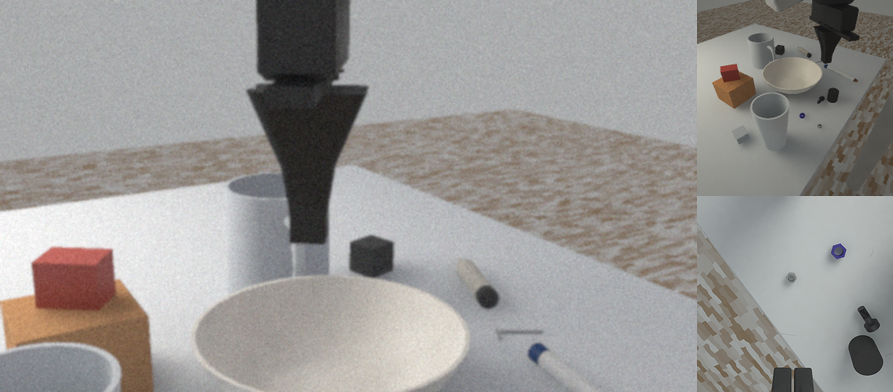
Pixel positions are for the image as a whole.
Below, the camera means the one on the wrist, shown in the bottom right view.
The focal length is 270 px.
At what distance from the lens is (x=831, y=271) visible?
272mm

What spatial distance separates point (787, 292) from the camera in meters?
0.28

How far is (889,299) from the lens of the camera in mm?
280

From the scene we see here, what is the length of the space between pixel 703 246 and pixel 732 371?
59.5 centimetres

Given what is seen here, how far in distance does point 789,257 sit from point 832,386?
159 mm

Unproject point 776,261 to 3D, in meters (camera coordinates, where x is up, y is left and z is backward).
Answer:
(0.033, 0.019, -0.272)

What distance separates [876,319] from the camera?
280 mm

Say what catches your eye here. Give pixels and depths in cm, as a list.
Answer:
- cylinder (865, 355): 26.7 cm
- nut (789, 280): 27.4 cm
- bolt (868, 320): 27.6 cm

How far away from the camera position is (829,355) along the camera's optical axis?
0.30 metres

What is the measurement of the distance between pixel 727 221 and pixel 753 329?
3.203 feet

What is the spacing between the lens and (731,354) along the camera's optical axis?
49.10 inches

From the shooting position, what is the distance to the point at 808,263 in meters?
0.27

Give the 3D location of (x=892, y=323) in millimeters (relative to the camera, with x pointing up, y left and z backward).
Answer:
(-31, -104, -288)

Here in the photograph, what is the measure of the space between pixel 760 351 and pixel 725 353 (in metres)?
0.17

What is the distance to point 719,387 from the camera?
1309 mm
